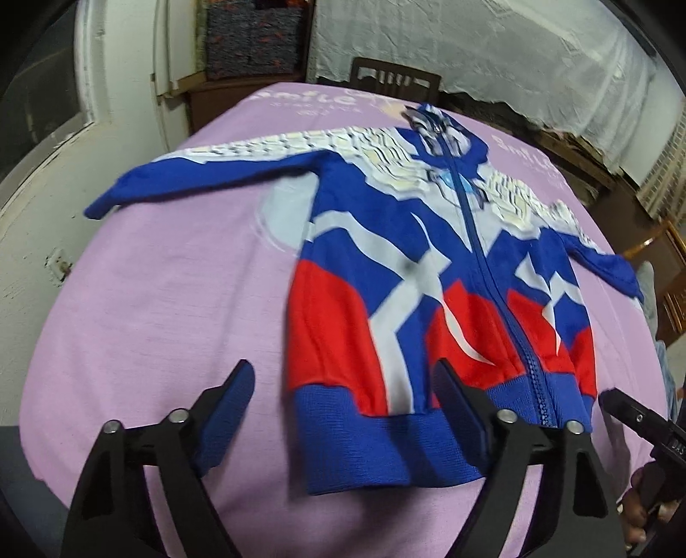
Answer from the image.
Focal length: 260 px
(1) Tell me the distance from the viewpoint to pixel x=328, y=156.
Solution: Roughly 28.3 centimetres.
(2) Tell me the distance from the viewpoint to pixel x=428, y=486.
Solution: Roughly 10.6 centimetres.
(3) Tell me the distance from the viewpoint to pixel x=408, y=341.
Solution: Roughly 16.9 centimetres.
(4) Tell me the distance from the viewpoint to pixel x=425, y=374.
Solution: Roughly 15.5 centimetres.
